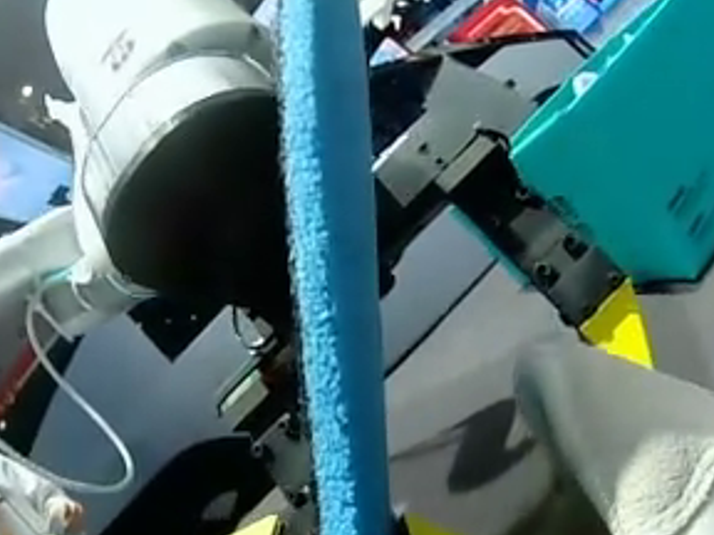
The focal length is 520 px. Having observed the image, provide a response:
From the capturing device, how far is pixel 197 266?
0.15 m

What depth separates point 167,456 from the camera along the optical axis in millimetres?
2465

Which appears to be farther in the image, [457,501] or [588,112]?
[457,501]

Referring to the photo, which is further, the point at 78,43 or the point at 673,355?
the point at 673,355

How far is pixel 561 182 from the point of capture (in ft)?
1.17

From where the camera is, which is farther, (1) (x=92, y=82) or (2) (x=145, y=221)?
(1) (x=92, y=82)

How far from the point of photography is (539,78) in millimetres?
2662

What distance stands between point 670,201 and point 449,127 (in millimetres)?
219

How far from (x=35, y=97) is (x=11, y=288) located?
19.437 feet

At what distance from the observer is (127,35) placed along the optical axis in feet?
0.66

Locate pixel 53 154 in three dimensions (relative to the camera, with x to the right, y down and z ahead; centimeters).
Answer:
(-340.0, -137.4, 517.1)

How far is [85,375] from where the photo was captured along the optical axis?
253.0 cm

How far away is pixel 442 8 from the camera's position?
21.842 feet

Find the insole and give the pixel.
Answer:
[335,330]

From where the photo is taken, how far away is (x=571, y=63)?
2.71 metres

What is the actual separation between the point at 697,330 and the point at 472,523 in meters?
0.18

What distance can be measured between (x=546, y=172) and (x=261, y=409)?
0.28 meters

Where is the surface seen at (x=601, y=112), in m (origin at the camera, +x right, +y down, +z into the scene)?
(0.150, -0.099, 0.292)
